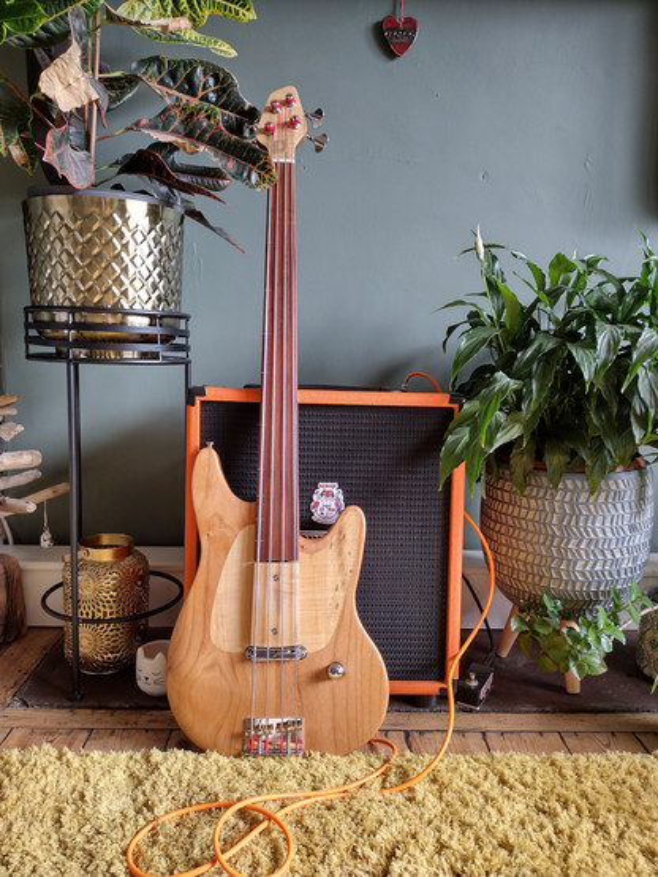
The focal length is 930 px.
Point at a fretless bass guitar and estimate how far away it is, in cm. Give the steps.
Location: (263, 567)
Endpoints: (272, 752), (277, 92)
Size in the image = √((277 - 272)² + (752 - 92)²) = 660 px
Physical size ≈ 101.2 cm
Depth = focal length · physical size / size in the image = 930 · 101.2 / 660 = 142.6 cm
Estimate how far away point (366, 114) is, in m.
1.781
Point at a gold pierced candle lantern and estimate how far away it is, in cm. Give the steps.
Location: (106, 600)
Endpoints: (102, 673), (111, 534)
Size in the image = √((111 - 102)² + (673 - 534)²) = 139 px
Physical size ≈ 24.5 cm
Depth = focal length · physical size / size in the image = 930 · 24.5 / 139 = 163.9 cm
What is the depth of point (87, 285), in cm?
144.9
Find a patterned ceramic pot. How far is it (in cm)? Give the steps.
Location: (568, 537)
Endpoints: (489, 543), (652, 527)
Size in the image = √((652 - 489)² + (543 - 527)²) = 164 px
Physical size ≈ 27.7 cm
Depth = focal length · physical size / size in the image = 930 · 27.7 / 164 = 157.1 cm
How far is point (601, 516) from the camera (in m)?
1.552
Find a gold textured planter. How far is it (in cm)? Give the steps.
Location: (103, 260)
Endpoints: (24, 201), (177, 311)
Size in the image = √((177 - 24)² + (311 - 201)²) = 188 px
Physical size ≈ 29.4 cm
Depth = focal length · physical size / size in the image = 930 · 29.4 / 188 = 145.4 cm
